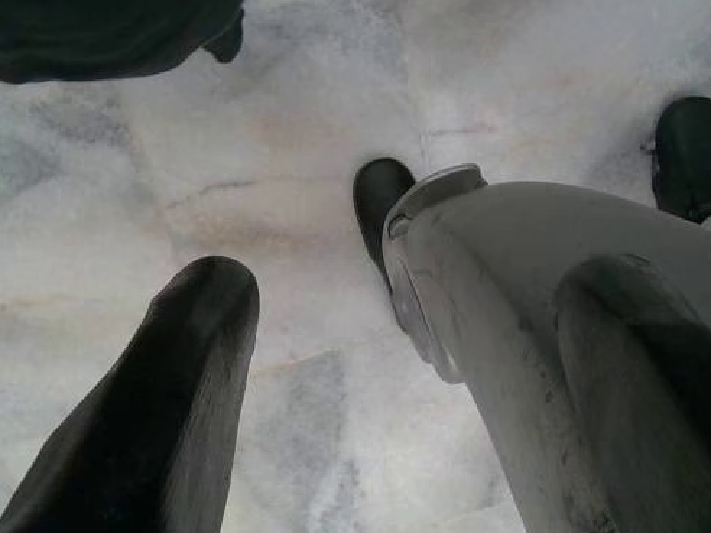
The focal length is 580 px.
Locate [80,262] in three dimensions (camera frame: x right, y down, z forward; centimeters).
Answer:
(-27.7, -0.4, 58.4)

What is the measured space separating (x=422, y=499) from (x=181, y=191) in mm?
434

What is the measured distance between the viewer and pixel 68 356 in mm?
604

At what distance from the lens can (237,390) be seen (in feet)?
0.312

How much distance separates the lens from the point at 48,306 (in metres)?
0.594

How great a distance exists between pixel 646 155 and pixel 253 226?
1.352ft

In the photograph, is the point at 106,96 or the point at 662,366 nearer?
the point at 662,366

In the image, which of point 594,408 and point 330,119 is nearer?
point 594,408

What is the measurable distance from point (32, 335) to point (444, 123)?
475mm

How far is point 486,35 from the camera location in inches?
21.97

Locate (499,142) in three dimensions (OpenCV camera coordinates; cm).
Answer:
(14.5, -12.5, 58.0)

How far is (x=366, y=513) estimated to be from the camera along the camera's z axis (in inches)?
26.29

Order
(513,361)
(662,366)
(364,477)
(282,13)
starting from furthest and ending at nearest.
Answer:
(364,477)
(282,13)
(513,361)
(662,366)

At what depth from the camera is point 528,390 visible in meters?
0.120

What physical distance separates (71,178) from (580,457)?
0.577 meters

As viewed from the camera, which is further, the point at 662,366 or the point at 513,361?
the point at 513,361

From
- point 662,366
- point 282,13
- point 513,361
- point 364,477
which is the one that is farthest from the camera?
point 364,477

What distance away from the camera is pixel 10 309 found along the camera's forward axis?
594 millimetres

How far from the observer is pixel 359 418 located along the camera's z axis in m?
0.639

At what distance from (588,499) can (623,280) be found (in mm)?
38

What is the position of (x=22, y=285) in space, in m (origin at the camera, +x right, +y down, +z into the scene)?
(-0.339, 0.019, 0.589)

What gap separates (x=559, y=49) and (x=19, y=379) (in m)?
0.648

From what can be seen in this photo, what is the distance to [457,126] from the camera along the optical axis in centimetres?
57.5
